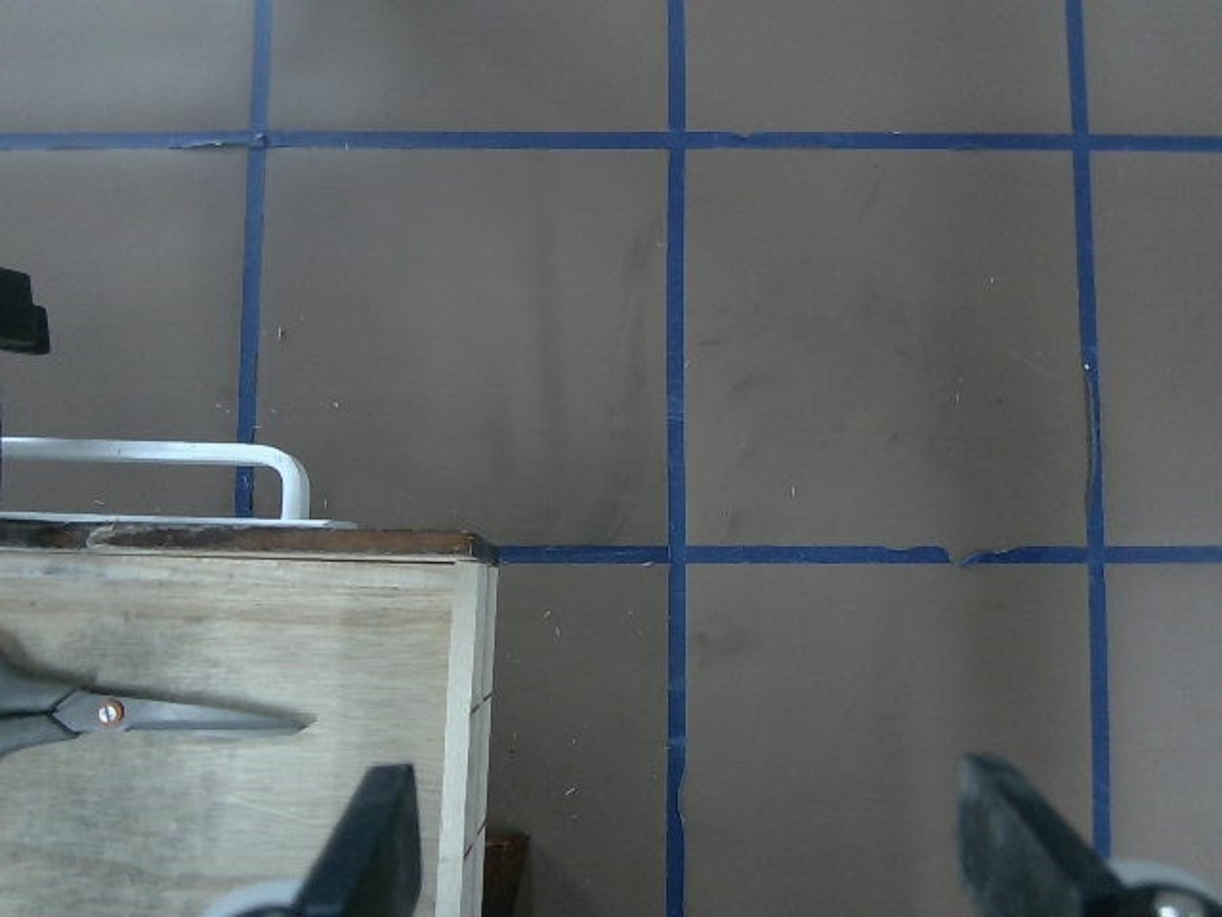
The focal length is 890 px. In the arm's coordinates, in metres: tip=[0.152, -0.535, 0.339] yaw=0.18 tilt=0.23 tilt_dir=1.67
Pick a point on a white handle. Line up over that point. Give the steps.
White handle: at (14, 447)
Where the gripper would land: (632, 642)
Offset right in the image ≈ -0.249 m
Offset up in the image ≈ 0.092 m
Image right, in the arm's axes = (cos(yaw), sin(yaw)) = (cos(0.18), sin(0.18)) = (0.984, 0.179)
Image up, in the arm's axes = (-sin(yaw), cos(yaw)) = (-0.179, 0.984)
Move = offset right × image right + offset up × image up = -0.249 × (0.984, 0.179) + 0.092 × (-0.179, 0.984) = (-0.261, 0.046) m
Goal = tip + move = (0.152, -0.535) + (-0.261, 0.046) = (-0.109, -0.489) m
Distance to move = √((-0.261)² + 0.046²) = 0.265 m
Lined up before the move (within 0.02 m)? 0.265 ≥ 0.02, so no
